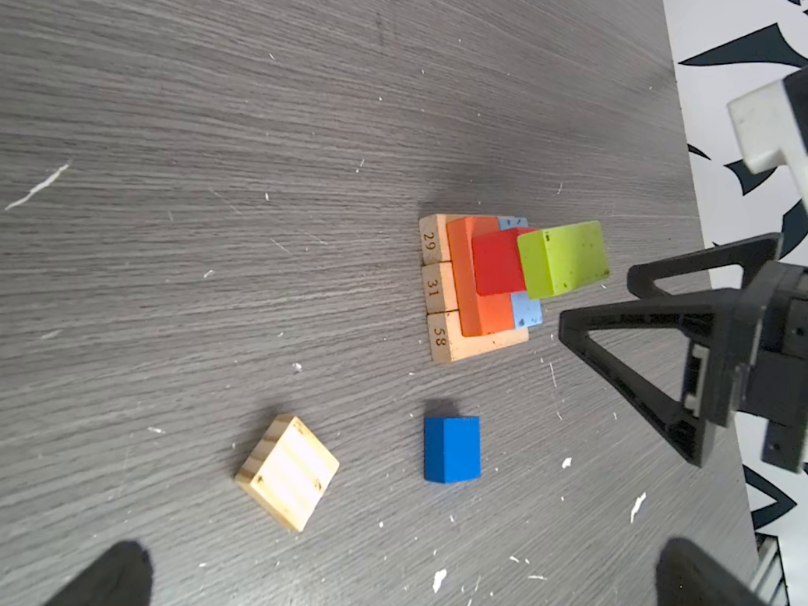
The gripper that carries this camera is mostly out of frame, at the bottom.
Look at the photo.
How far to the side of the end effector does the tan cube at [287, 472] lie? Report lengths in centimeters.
left by 4.0
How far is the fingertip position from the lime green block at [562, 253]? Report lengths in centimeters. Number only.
18.2
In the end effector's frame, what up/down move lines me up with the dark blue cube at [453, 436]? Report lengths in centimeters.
down by 10.1
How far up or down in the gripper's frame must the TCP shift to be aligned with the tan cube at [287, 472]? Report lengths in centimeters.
down by 6.7
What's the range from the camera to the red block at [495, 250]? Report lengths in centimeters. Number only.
26.4
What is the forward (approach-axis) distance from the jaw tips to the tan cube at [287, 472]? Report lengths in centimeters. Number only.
8.8
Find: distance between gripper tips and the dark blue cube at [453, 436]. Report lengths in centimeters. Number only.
17.7
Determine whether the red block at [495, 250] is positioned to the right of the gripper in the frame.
Yes
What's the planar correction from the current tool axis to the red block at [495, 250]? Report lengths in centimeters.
right by 5.3, then down by 2.1
